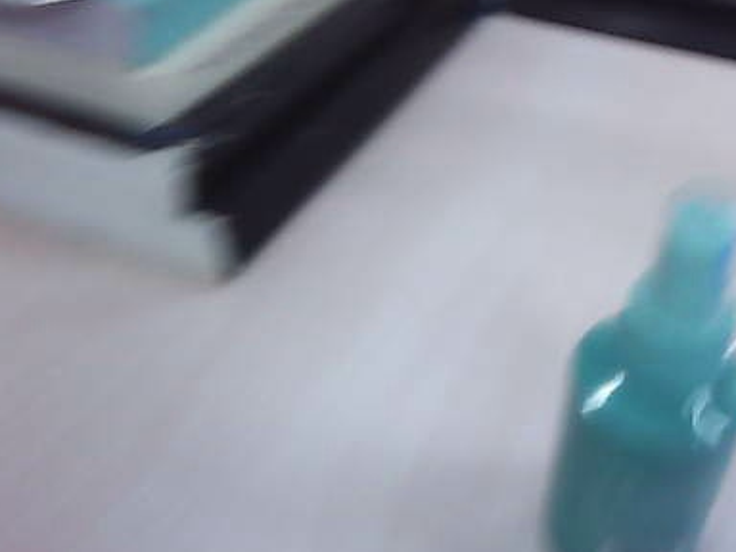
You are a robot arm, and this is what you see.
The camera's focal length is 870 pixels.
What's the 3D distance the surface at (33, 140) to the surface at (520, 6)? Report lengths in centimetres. about 31.7cm
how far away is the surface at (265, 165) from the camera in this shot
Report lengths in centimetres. about 37.0cm
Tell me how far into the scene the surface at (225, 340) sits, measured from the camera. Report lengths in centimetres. about 32.6cm
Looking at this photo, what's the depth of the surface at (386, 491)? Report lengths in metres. about 0.271m
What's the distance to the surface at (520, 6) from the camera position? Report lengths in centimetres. about 54.3cm
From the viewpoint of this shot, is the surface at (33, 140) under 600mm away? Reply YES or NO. YES
